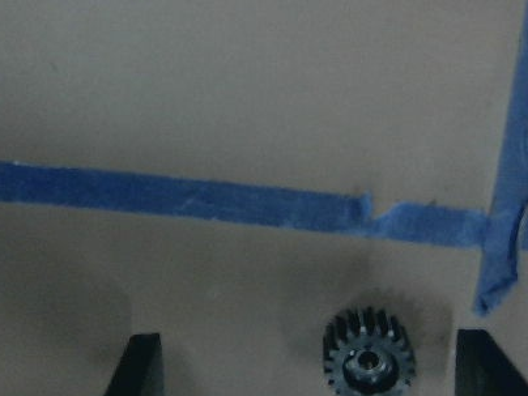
the small dark gear distance from fingertips (cm): 2
